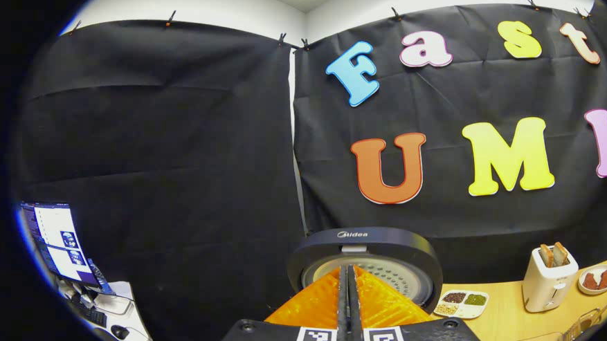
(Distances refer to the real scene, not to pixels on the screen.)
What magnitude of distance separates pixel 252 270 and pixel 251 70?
1014 mm

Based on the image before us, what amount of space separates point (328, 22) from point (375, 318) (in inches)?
70.44

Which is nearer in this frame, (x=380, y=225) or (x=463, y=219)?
(x=463, y=219)

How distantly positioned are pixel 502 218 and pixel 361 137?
65.4 cm

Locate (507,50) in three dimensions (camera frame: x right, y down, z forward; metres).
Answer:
(0.745, -0.552, 0.446)

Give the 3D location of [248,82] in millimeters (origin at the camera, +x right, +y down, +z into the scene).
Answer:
(-273, -449, 925)

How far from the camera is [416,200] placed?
0.705 metres

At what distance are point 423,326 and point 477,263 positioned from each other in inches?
29.79

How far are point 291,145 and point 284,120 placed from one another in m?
0.141

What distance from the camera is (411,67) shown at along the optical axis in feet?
2.436

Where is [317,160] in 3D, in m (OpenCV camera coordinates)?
(0.063, -0.054, 1.016)

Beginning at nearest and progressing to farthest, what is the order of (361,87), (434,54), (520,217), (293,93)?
(520,217), (434,54), (361,87), (293,93)

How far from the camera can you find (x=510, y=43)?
0.426m

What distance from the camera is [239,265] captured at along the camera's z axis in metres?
0.820

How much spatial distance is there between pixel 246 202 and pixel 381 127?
64.7cm

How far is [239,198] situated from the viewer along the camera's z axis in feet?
2.859

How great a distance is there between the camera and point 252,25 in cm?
119.9

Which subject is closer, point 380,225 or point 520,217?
point 520,217

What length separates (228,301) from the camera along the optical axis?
2.457 ft

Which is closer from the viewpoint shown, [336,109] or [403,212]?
[403,212]

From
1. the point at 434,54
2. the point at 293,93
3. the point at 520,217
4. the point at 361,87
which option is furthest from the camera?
the point at 293,93

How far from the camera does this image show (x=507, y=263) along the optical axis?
17.09 inches

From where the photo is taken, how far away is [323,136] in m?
1.010
